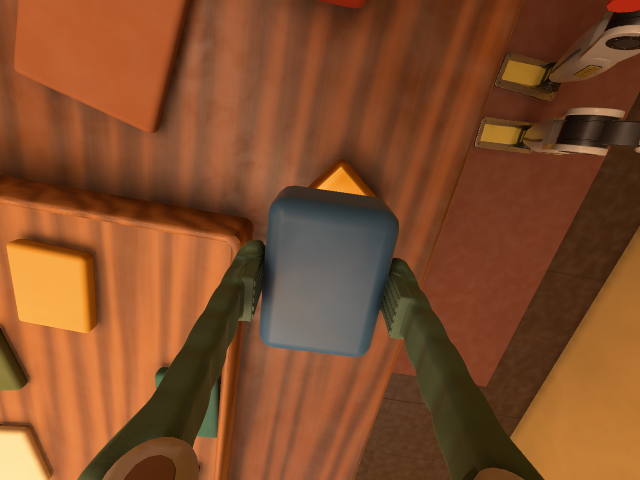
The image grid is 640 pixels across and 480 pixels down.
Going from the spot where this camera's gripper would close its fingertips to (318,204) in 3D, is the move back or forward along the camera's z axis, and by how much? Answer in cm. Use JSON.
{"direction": "back", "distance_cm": 3.3}

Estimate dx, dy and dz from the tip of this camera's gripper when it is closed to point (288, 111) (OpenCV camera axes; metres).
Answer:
(-0.043, -0.188, 0.196)

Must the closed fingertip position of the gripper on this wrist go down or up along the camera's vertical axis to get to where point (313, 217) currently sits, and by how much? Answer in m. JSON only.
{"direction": "up", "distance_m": 0.032}

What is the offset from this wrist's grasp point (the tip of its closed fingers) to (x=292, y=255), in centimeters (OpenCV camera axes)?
(-1.7, -1.3, -2.8)

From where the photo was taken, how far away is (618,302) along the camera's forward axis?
123.7cm

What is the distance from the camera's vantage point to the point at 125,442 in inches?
2.52

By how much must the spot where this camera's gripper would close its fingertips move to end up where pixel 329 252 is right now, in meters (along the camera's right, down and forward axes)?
(0.002, -0.015, -0.029)

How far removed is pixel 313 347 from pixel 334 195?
9.0cm

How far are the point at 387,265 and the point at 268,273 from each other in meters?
0.064

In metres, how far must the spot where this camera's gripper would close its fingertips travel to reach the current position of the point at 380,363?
0.413

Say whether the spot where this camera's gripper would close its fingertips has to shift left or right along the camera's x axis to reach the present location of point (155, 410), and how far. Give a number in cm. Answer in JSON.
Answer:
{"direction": "left", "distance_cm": 4.4}

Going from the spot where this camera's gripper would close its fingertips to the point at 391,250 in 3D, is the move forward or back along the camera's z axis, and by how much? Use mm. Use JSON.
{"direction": "back", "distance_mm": 27}

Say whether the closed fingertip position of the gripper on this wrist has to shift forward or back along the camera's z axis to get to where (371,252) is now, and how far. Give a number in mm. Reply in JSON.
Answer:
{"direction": "back", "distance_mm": 29}

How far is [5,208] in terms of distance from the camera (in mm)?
410

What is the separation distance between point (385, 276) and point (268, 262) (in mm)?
63

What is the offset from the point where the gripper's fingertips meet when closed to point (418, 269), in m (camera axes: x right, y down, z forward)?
(0.153, 0.025, 0.275)

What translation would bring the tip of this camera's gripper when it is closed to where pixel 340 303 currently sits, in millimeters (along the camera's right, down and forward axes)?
(9, 14, -18)

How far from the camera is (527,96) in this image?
3.363 ft

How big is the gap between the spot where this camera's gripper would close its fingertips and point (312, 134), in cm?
26.2

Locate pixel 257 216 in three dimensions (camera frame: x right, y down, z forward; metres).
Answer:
(-0.093, -0.035, 0.422)
